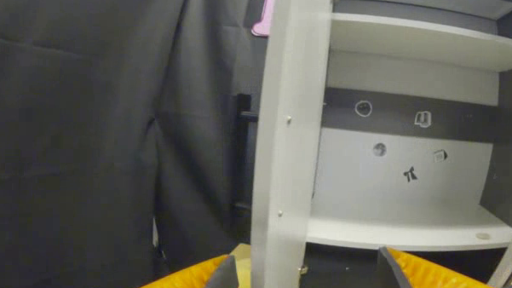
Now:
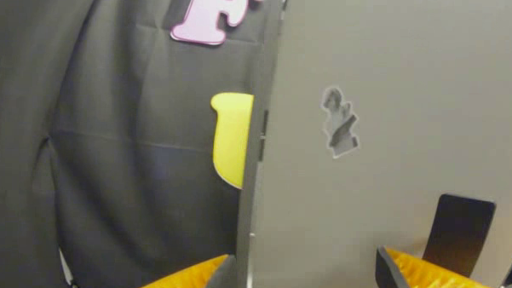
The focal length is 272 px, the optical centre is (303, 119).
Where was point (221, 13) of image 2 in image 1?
hidden
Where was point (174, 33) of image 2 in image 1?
[254, 30]
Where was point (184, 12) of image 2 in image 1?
[260, 12]
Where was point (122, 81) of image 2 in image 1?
[214, 71]
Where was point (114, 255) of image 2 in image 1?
[200, 212]
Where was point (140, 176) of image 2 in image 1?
[231, 145]
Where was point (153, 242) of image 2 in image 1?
[237, 200]
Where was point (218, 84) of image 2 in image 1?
hidden
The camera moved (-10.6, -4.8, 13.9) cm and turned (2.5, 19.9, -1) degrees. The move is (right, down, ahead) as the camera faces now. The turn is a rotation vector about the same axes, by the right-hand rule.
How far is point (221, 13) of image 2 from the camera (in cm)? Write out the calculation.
Same point in image 1: hidden, so can't triangulate
Depth by eye ~ 85.6 cm
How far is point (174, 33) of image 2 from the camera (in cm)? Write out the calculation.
Same point in image 1: (254, 30)
Lens distortion: too large to triangulate
Depth by eye ~ 78.9 cm
